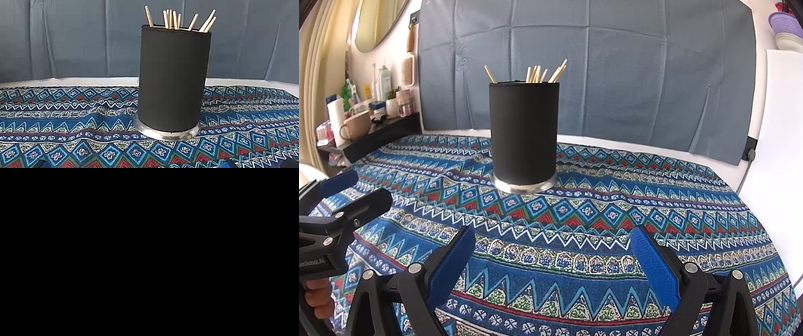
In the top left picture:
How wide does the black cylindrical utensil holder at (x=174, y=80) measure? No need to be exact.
10 cm

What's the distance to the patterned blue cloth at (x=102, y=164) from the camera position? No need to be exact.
26 cm

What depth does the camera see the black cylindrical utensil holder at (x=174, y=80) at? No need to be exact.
28 cm

